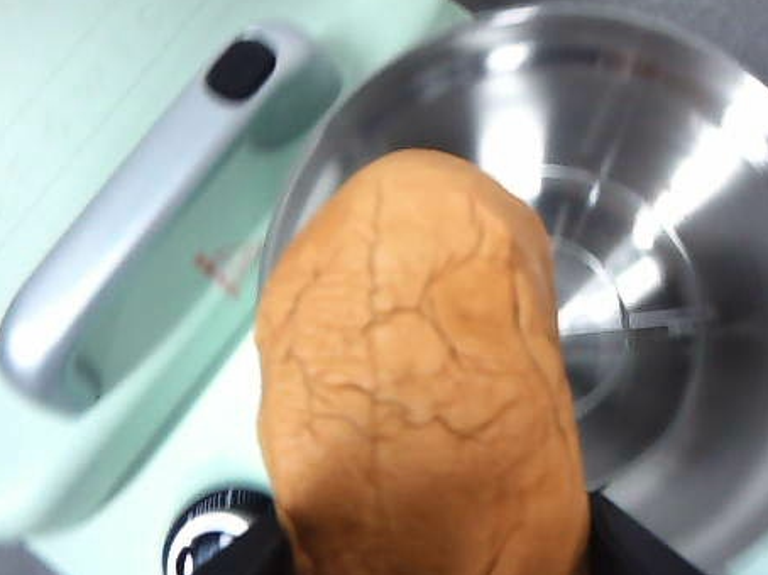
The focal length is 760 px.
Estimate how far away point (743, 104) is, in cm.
19.9
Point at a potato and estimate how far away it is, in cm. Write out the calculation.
Position in the image: (422, 454)
Endpoints: (265, 464), (571, 417)
Apparent span = √((571 - 265)² + (464 - 417)²) = 310 px
Physical span ≈ 4.4 cm
Depth = focal length · physical span / apparent span = 760 · 4.4 / 310 = 10.8 cm
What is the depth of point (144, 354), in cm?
25.4
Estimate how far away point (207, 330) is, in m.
0.267
